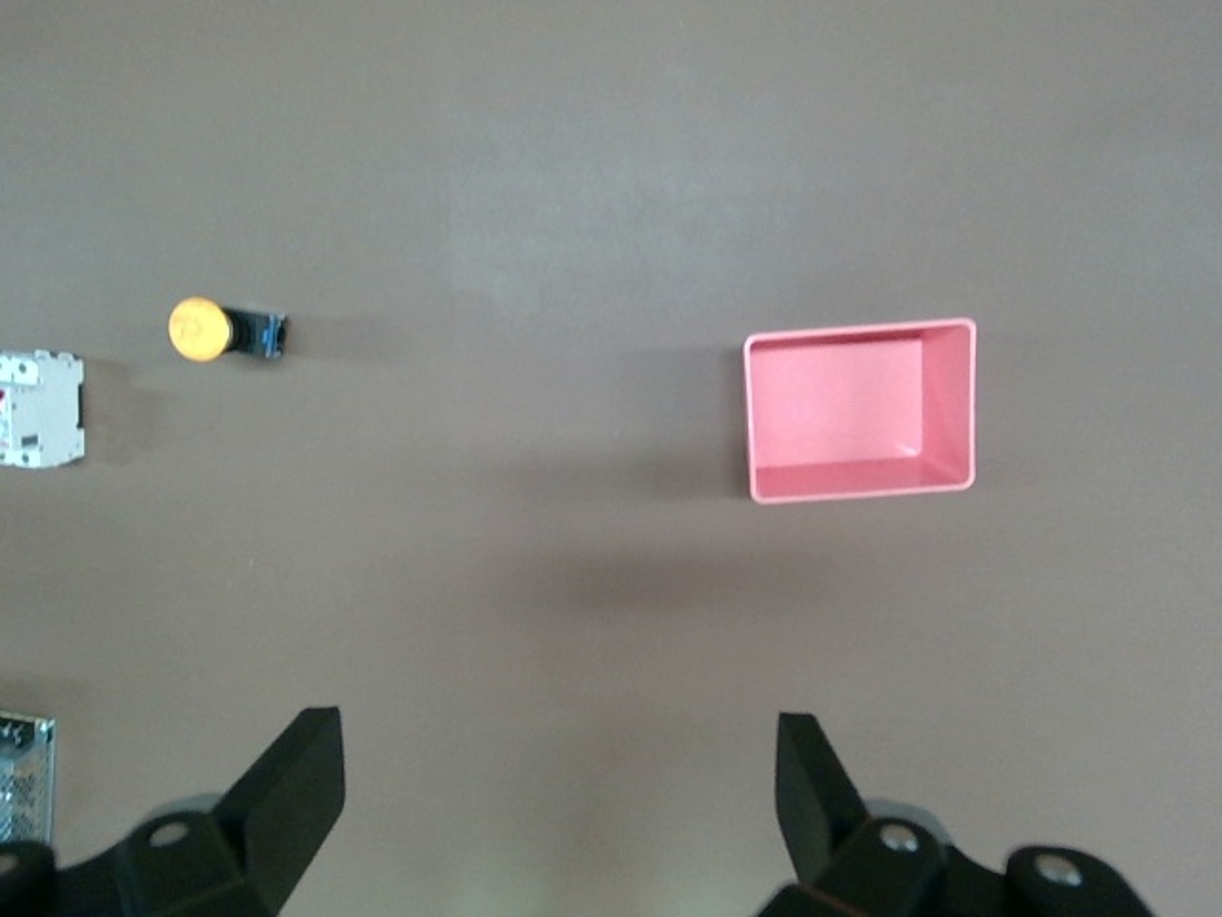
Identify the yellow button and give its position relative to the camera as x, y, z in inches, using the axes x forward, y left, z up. (18.3, 10.3, 3.3)
